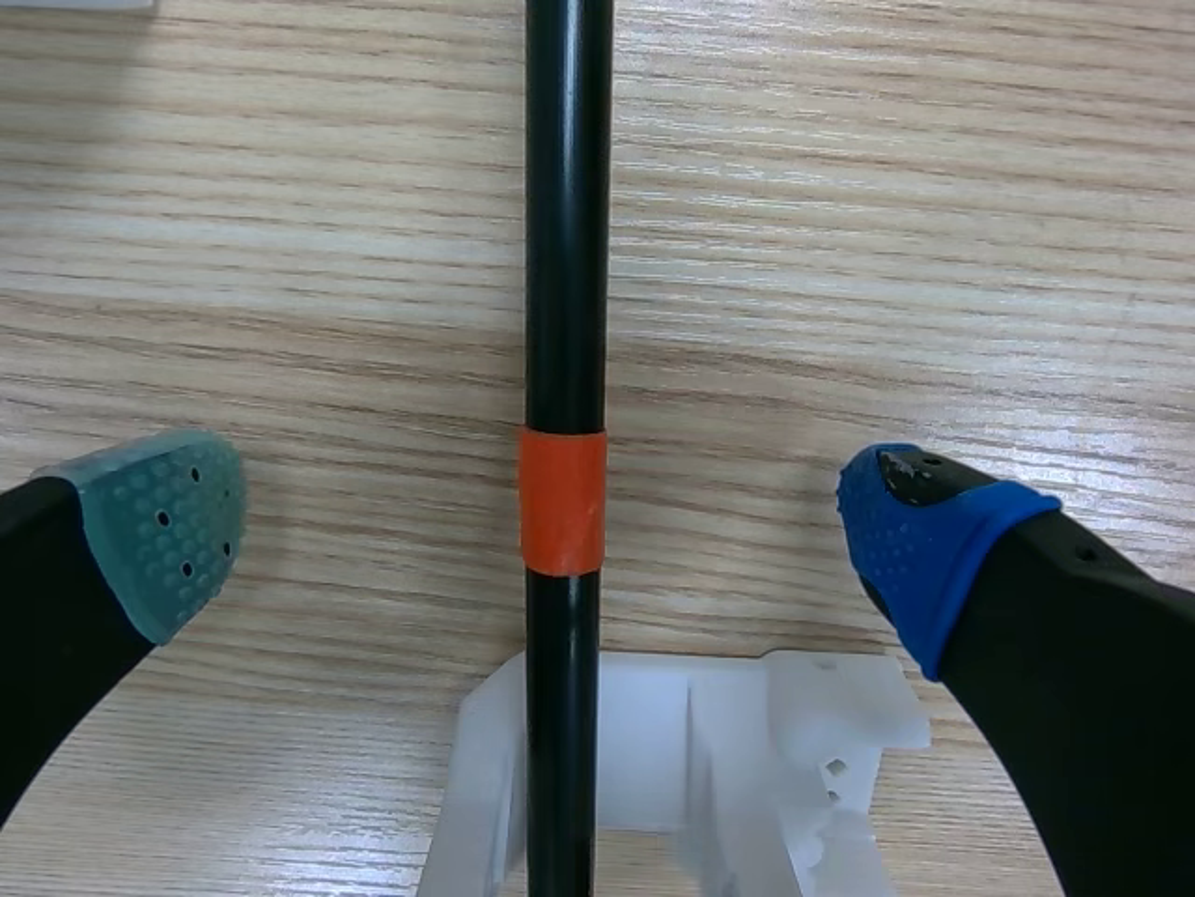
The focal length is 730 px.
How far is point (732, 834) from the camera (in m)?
0.11
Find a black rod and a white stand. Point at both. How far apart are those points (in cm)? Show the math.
Black rod: at (564, 374), depth ≈ 10.4 cm
White stand: at (729, 767), depth ≈ 12.6 cm
Gap across the image ≈ 7.1 cm
Depth gap = 12.6 - 10.4 = 2.2 cm
Straight-line distance = √(gap across the image² + depth gap²) = √(7.1² + 2.2²) = 7.4 cm
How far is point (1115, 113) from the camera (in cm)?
11.6
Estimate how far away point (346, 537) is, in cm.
14.0
